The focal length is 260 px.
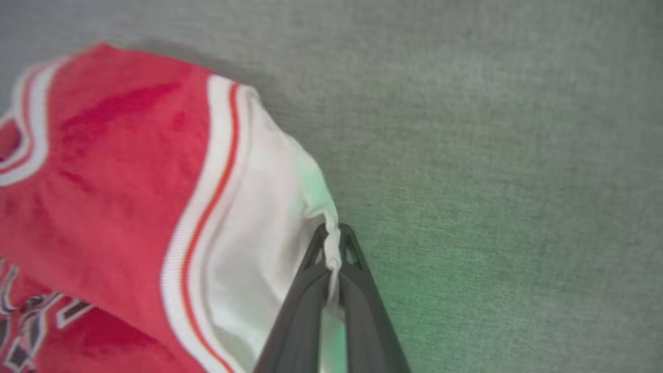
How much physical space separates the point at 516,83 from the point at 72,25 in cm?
21.6

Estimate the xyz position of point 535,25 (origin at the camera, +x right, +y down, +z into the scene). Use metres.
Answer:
(0.076, -0.068, 0.092)

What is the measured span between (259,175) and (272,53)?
0.056 meters

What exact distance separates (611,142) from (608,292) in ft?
0.198

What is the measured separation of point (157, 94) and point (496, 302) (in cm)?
16.3

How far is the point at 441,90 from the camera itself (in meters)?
0.099

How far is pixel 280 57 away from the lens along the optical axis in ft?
0.355

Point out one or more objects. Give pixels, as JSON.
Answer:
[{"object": "cloth", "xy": [259, 217]}]

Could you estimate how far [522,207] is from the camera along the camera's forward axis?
99 millimetres

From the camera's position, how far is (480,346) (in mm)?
110

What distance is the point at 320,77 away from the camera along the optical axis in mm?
106

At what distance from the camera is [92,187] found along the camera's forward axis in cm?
10.5

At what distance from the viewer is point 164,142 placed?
99 millimetres

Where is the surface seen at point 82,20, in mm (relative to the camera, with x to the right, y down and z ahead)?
(-131, -98, 125)

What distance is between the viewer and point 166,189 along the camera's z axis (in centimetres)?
9.8
